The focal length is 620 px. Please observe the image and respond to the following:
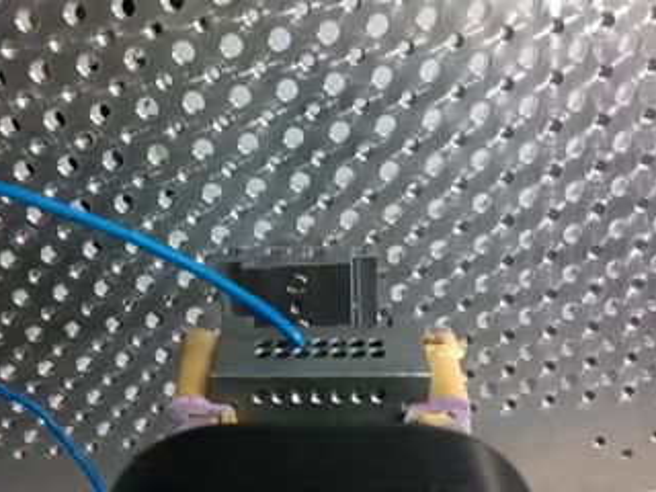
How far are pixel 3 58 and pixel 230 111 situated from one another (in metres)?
0.095

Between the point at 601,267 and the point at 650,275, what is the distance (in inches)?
0.94

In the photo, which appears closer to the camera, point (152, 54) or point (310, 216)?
point (152, 54)

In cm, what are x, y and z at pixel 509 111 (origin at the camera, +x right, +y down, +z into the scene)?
(7.6, -5.7, 26.5)

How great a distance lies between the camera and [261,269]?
160 mm

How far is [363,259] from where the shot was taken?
0.169m

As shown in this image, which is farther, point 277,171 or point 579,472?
point 579,472

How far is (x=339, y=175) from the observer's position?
27.4 centimetres

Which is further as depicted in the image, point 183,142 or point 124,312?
point 124,312

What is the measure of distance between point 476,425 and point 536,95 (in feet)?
0.546

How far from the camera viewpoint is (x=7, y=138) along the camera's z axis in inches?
10.46

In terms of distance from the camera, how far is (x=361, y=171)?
273 millimetres

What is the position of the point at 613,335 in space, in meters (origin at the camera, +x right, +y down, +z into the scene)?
(0.139, 0.044, 0.304)

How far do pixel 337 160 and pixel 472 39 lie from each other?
0.240ft

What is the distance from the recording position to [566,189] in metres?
0.277

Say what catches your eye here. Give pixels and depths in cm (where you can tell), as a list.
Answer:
- dark slotted block (298, 279): 16.3 cm
- dark grey connector (318, 376)
- blue cable (83, 218)

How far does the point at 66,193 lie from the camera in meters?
0.274

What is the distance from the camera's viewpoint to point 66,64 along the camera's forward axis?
25.5cm
